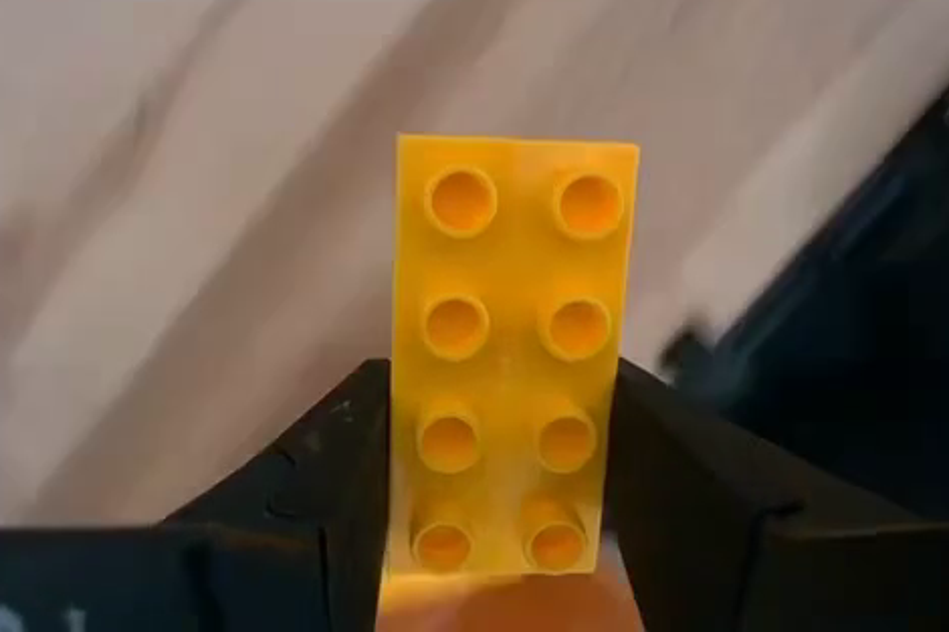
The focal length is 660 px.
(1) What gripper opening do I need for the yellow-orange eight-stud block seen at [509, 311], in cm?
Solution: 3.1 centimetres
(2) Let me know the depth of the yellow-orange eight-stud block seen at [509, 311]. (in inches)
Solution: 3.5 inches
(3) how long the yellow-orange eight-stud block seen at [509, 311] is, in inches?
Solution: 2.4 inches
